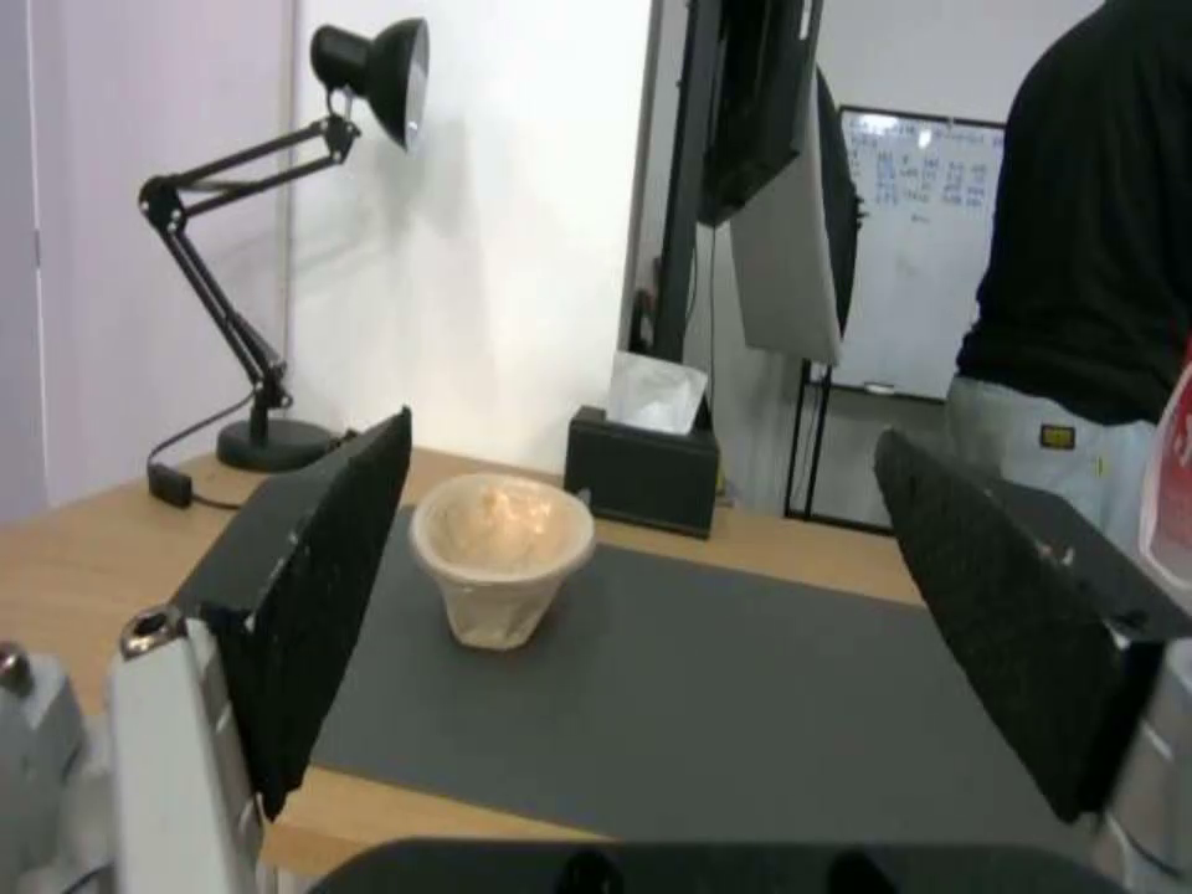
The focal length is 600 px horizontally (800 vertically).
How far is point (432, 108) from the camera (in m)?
0.906
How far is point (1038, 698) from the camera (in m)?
0.086
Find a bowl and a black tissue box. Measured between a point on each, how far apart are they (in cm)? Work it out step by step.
Bowl: pixel (498, 541), depth ≈ 57.4 cm
Black tissue box: pixel (652, 479), depth ≈ 77.7 cm
Gap across the image ≈ 17.1 cm
Depth gap = 77.7 - 57.4 = 20.3 cm
Straight-line distance = sqrt(gap across the image^2 + depth gap^2) = sqrt(17.1^2 + 20.3^2) = 26.5 cm
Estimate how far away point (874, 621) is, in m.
0.629
